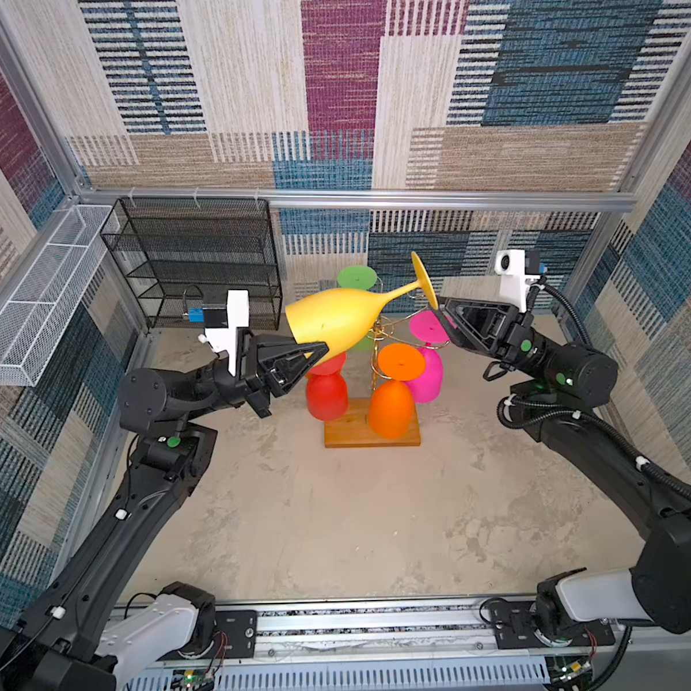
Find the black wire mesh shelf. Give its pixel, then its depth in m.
(163, 251), 1.099 m
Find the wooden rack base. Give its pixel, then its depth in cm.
(353, 429), 99.3 cm
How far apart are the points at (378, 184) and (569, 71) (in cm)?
40.0
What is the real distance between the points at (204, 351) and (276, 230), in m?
0.374
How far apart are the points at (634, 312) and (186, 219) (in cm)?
104.7
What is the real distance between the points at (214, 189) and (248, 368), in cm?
63.7
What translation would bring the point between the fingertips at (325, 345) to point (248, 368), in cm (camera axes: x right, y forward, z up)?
-8.4, -3.2, -2.6
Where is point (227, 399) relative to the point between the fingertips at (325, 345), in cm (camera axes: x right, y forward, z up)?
-11.5, 0.2, -6.5
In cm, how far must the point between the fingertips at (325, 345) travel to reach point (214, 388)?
13.8
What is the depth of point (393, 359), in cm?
69.8
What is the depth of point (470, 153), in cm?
92.5
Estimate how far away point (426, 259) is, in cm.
113.9
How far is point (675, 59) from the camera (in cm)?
79.5
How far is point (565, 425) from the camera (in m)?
0.559
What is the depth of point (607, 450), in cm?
51.5
